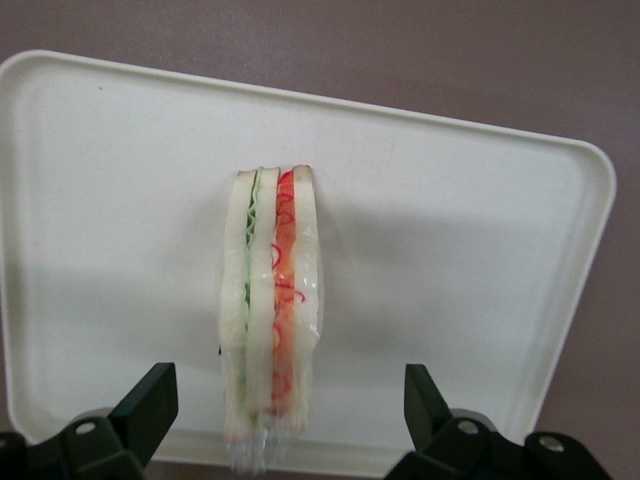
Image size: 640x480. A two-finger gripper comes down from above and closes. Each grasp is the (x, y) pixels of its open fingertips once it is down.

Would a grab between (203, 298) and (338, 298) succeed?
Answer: Yes

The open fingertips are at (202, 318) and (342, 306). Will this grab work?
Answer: Yes

